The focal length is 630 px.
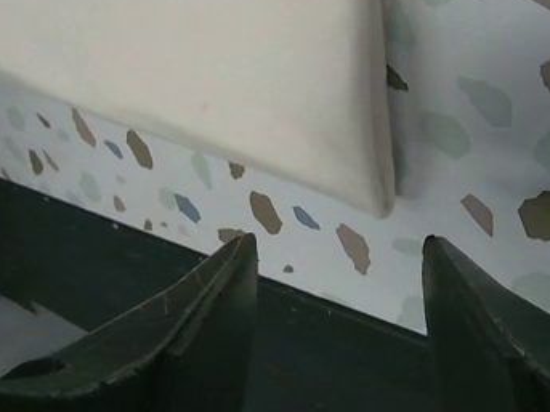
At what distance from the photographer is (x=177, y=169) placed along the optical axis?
0.267 meters

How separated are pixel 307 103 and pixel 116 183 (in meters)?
0.165

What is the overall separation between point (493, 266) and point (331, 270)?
0.228 ft

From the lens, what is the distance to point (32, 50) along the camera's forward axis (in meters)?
0.251

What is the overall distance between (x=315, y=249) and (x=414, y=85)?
0.088 meters

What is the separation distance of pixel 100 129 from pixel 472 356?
0.236 meters

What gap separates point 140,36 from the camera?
0.203 m

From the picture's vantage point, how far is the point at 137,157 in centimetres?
28.4

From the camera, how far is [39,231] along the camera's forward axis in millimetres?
409

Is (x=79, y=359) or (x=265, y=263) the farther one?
(x=265, y=263)

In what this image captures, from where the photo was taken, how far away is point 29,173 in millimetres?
376

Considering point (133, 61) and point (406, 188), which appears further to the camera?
point (133, 61)

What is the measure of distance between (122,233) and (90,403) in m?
0.285

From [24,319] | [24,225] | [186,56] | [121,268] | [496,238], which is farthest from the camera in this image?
[24,319]

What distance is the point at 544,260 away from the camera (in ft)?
0.543

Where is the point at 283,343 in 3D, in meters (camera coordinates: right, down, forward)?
(0.004, 0.060, 0.283)

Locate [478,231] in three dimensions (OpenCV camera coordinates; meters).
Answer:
(0.058, 0.007, 0.175)

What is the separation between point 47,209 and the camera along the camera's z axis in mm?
384

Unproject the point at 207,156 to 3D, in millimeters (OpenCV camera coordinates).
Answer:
(-25, -19, 247)

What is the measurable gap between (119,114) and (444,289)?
0.519 feet

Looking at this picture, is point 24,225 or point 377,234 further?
point 24,225

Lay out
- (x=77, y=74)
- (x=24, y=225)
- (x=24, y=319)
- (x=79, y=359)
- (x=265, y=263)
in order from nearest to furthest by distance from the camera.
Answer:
(x=79, y=359)
(x=77, y=74)
(x=265, y=263)
(x=24, y=225)
(x=24, y=319)

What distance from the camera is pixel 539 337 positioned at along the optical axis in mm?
81
